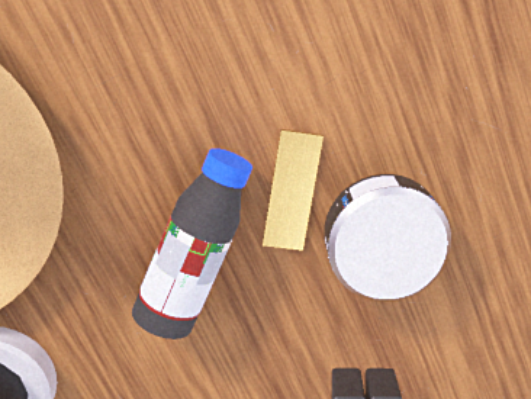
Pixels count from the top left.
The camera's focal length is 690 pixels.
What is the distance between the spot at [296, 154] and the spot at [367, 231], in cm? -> 7.1
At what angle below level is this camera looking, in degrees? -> 69
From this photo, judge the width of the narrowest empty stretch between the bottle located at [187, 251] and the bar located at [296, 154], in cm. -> 2.1
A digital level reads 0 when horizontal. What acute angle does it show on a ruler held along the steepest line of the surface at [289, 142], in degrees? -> 0
